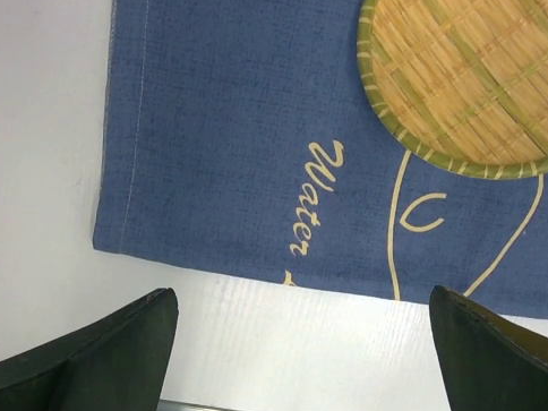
Tell me the sideways distance I'd have to cover to line up with the cloth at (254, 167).
(A) left 1.3 inches (B) right 1.3 inches
Answer: (A)
Given the gripper's current pointing direction, how far ahead of the fingertips is the cloth?
(A) 9.2 inches (B) 6.3 inches (C) 4.2 inches (D) 13.6 inches
Answer: (B)
